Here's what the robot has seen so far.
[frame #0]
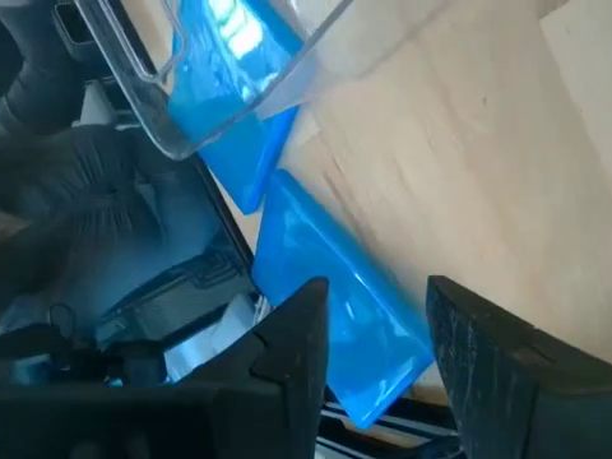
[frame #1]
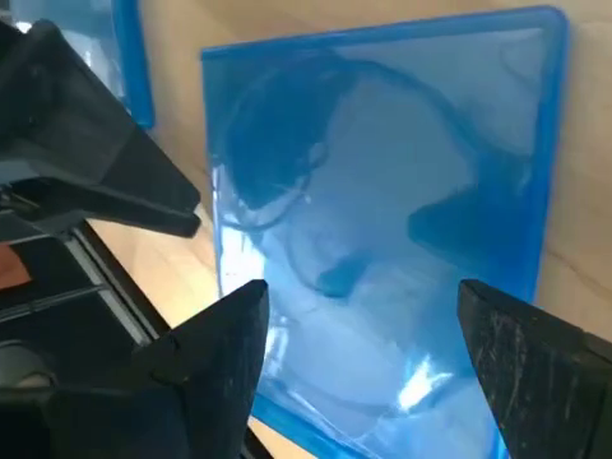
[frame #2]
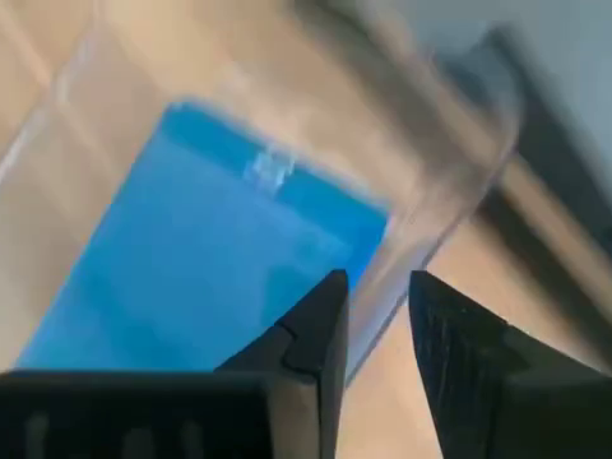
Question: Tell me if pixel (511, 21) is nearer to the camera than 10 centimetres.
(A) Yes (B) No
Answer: B

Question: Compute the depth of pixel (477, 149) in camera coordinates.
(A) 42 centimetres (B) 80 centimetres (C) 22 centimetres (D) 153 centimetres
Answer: C

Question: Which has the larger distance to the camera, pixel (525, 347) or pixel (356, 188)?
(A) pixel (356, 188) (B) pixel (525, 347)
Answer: A

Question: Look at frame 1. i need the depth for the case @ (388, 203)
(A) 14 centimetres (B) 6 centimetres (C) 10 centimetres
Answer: A

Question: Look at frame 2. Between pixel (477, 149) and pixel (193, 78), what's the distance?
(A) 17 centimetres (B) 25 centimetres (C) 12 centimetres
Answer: A

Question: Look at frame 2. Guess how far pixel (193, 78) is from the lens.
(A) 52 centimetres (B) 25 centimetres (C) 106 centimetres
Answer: B

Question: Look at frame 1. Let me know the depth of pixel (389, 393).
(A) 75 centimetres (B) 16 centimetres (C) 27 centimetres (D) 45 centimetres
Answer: B

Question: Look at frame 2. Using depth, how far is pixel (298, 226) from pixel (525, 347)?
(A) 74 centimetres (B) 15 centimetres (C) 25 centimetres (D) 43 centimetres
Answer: B

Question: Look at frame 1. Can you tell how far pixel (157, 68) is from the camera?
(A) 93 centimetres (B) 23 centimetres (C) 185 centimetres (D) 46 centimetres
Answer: B

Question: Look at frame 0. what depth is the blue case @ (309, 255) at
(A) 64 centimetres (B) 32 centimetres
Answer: B

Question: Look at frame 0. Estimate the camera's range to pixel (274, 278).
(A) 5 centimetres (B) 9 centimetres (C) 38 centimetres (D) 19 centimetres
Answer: C

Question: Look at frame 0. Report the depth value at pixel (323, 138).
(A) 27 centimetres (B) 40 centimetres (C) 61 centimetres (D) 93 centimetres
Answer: A

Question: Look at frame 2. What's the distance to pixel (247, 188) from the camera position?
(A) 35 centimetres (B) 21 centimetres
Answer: B

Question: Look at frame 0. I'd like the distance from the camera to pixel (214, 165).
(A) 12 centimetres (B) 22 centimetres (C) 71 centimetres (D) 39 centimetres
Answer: D

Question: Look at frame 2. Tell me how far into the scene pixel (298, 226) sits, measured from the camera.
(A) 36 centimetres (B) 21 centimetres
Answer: B

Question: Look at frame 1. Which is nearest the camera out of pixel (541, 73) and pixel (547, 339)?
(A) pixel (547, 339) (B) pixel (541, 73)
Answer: A

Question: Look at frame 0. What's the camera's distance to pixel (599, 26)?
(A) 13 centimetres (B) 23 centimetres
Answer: A

